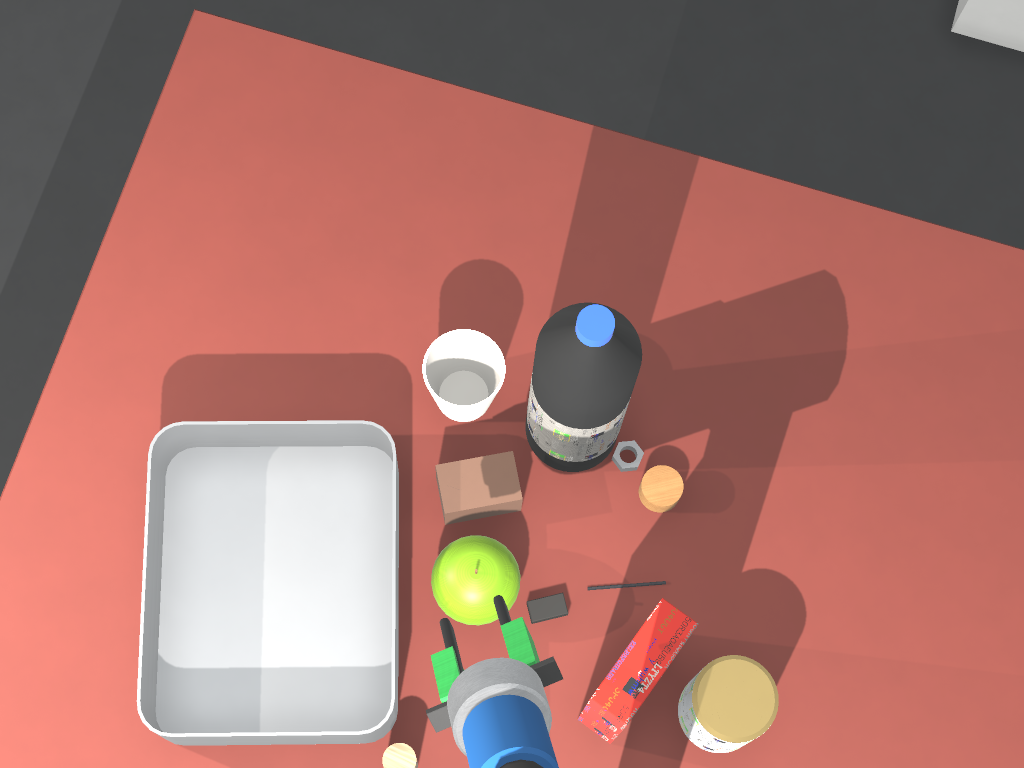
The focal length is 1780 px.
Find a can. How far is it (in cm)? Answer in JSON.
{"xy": [728, 704], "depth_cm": 150.3}
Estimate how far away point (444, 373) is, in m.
1.678
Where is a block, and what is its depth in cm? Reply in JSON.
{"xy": [547, 608], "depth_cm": 161.9}
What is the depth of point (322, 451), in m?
1.666
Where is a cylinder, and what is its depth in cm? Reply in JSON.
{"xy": [661, 488], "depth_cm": 164.1}
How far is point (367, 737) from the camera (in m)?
1.547
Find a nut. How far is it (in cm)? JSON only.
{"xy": [623, 464], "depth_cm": 166.0}
